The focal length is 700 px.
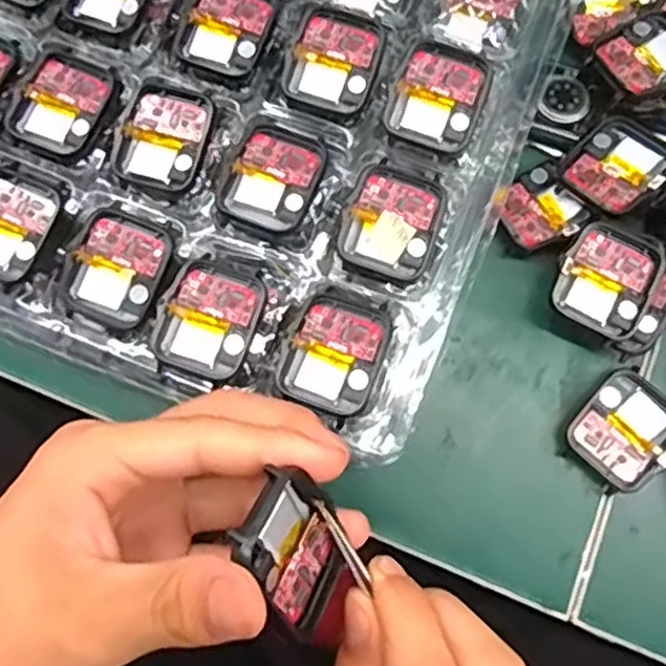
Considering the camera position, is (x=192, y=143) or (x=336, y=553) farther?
(x=192, y=143)

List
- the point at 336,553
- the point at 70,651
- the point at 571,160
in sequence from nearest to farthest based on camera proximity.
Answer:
the point at 70,651, the point at 336,553, the point at 571,160

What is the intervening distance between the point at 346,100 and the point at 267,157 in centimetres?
4.2

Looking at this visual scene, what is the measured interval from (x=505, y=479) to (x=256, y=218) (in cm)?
15.4

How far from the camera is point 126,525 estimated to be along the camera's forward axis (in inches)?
9.71

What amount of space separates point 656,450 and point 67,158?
272mm

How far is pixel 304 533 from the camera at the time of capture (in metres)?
0.227

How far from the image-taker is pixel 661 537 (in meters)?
0.302

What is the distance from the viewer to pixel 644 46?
308 millimetres

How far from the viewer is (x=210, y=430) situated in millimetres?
224

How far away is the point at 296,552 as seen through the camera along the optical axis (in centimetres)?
22.5

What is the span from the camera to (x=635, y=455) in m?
0.296

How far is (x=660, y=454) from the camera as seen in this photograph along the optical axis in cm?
29.2

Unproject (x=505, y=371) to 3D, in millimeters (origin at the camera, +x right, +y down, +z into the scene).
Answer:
(76, 16, 312)

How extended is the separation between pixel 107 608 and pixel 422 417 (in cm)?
15.3

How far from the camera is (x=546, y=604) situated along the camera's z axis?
0.300m

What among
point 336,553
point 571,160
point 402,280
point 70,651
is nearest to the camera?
point 70,651

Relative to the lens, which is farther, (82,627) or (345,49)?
(345,49)

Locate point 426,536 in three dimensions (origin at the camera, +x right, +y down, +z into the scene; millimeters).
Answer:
(40, 85, 308)

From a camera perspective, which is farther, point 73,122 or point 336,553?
point 73,122

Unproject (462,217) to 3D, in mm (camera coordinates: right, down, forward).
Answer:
(54, -49, 291)

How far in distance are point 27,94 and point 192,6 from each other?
80 millimetres

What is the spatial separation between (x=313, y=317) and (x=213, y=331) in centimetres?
3.9
